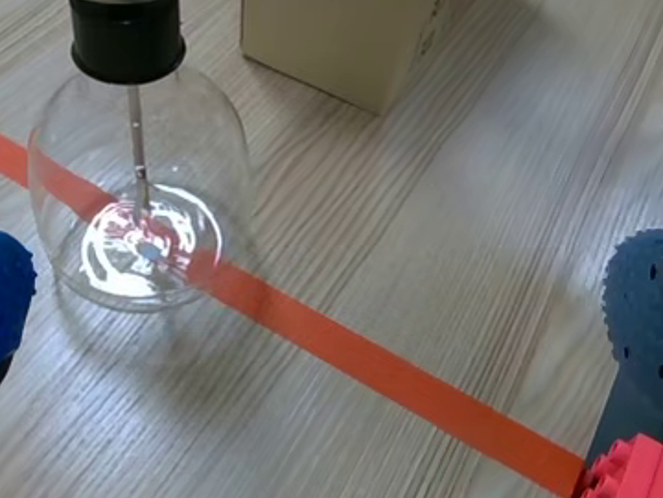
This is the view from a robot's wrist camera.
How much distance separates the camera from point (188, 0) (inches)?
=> Approximately 17.8 inches
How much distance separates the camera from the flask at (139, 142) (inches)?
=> Approximately 10.1 inches
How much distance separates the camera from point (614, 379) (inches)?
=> Approximately 12.9 inches
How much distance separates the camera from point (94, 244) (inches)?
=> Approximately 10.9 inches
